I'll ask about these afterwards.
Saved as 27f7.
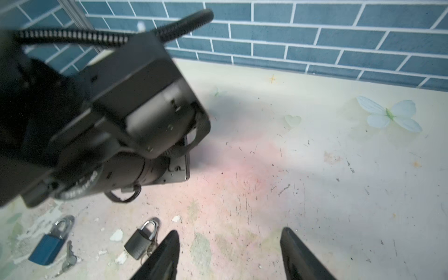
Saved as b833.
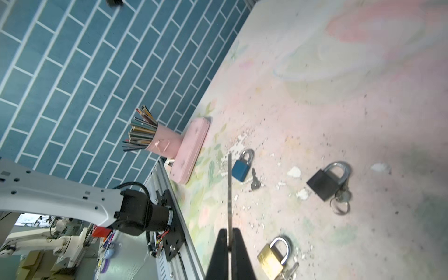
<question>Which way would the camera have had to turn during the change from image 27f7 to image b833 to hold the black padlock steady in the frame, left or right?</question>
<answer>Right.</answer>
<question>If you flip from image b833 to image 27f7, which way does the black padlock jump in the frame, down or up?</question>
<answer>Down.</answer>
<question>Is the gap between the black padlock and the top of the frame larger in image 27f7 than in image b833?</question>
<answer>Yes.</answer>
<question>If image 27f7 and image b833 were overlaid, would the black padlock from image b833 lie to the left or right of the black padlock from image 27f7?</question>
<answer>Right.</answer>
